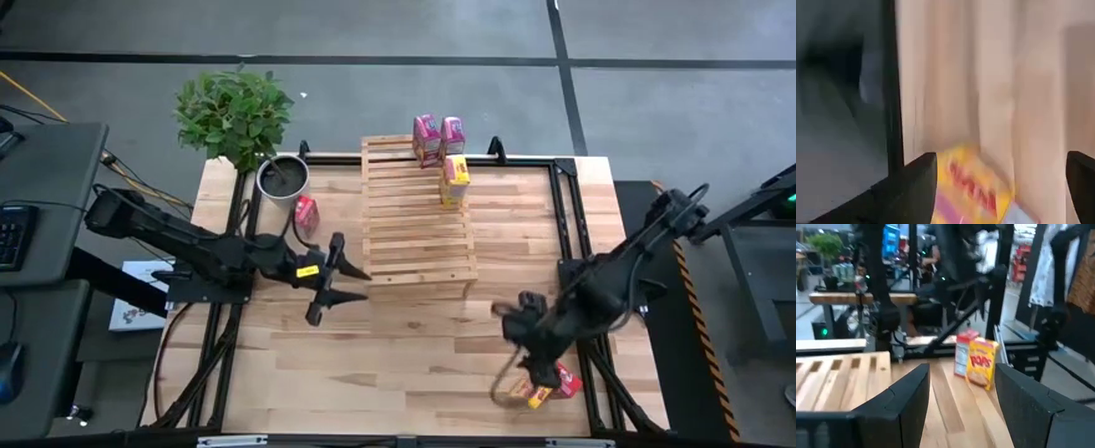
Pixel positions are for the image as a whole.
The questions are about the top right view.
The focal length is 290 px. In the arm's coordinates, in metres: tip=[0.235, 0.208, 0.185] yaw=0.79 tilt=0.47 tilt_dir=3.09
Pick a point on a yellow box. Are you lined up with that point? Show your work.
Yellow box: pixel (961, 206)
Spot straight below the gripper: (1050, 130)
Error right in the image ≈ -0.053 m
Error up in the image ≈ -0.050 m
Image right, in the arm's axes = (cos(yaw), sin(yaw)) = (cos(0.79), sin(0.79)) = (0.704, 0.710)
Image up, in the arm's axes = (-sin(yaw), cos(yaw)) = (-0.710, 0.704)
Move = error right × image right + error up × image up = -0.053 × (0.704, 0.710) + (-0.050) × (-0.710, 0.704) = (-0.002, -0.073) m
Target = tip + move = (0.235, 0.208) + (-0.002, -0.073) = (0.233, 0.135) m
Length of the move = √((-0.002)² + (-0.073)²) = 0.073 m
Lined up (within 0.02 m)? 0.073 ≥ 0.02, so no
